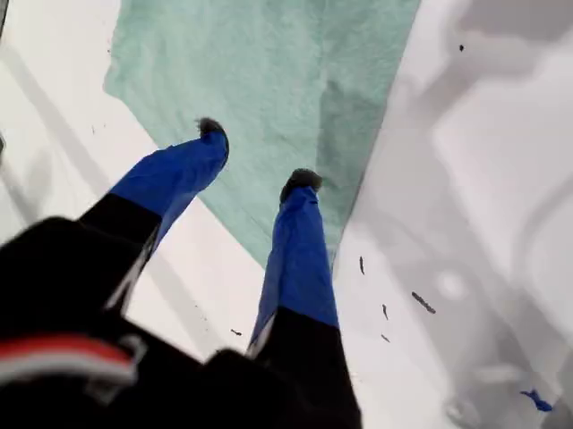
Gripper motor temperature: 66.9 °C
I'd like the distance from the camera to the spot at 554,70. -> 19.4 cm.
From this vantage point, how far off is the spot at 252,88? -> 28.8 cm.
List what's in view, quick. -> A pale green cloth, a white surface, small dark scraps or marks, a small blue fragment and the gripper's fingers.
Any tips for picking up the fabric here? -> Pinch it at an edge or corner and lift slowly, since it's lying flat and the fingers could slide over it.
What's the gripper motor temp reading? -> 66.9 °C
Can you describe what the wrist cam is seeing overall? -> The gripper's two blue-wrapped fingers with dark tips are over a pale green cloth on a white surface. The surface has a few dark scraps or marks and a small blue bit on it, with soft shadows across it.
